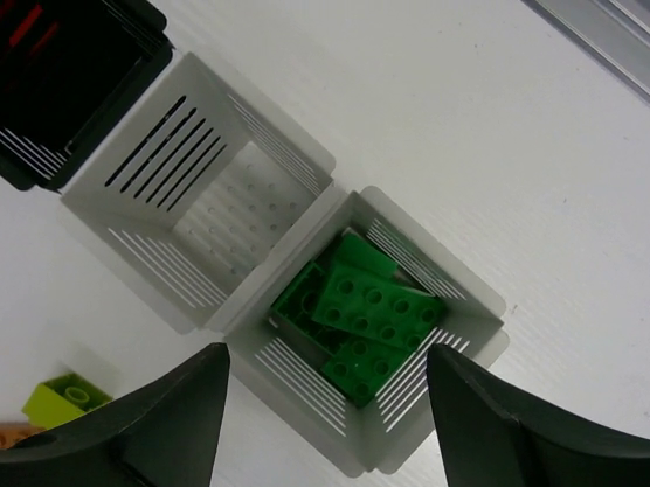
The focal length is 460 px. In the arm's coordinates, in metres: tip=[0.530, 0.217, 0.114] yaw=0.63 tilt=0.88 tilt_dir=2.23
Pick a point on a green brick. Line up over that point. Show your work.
Green brick: pixel (362, 304)
Spot straight below the gripper: (334, 331)
Gap right in the image: about 0.014 m
Gap up in the image: about 0.014 m
Image right, in the arm's axes = (cos(yaw), sin(yaw)) = (cos(0.63), sin(0.63)) = (0.808, 0.589)
Image up, in the arm's axes = (-sin(yaw), cos(yaw)) = (-0.589, 0.808)
Move = gap right * image right + gap up * image up = 0.014 * (0.808, 0.589) + 0.014 * (-0.589, 0.808) = (0.003, 0.020) m
New position = tip + move = (0.530, 0.217) + (0.003, 0.020) = (0.533, 0.237) m
Length of the move = sqrt(0.003^2 + 0.020^2) = 0.02022 m
Already lined up (within 0.02 m)? 0.02022 >= 0.02, so no
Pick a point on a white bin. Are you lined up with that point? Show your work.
White bin: pixel (206, 199)
Spot straight below the gripper: (334, 331)
Gap right in the image: about -0.077 m
Gap up in the image: about 0.077 m
Image right, in the arm's axes = (cos(yaw), sin(yaw)) = (cos(0.63), sin(0.63)) = (0.808, 0.589)
Image up, in the arm's axes = (-sin(yaw), cos(yaw)) = (-0.589, 0.808)
Move = gap right * image right + gap up * image up = -0.077 * (0.808, 0.589) + 0.077 * (-0.589, 0.808) = (-0.108, 0.017) m
New position = tip + move = (0.530, 0.217) + (-0.108, 0.017) = (0.422, 0.234) m
Length of the move = sqrt((-0.108)^2 + 0.017^2) = 0.109 m
Lined up (within 0.02 m)? 0.109 >= 0.02, so no
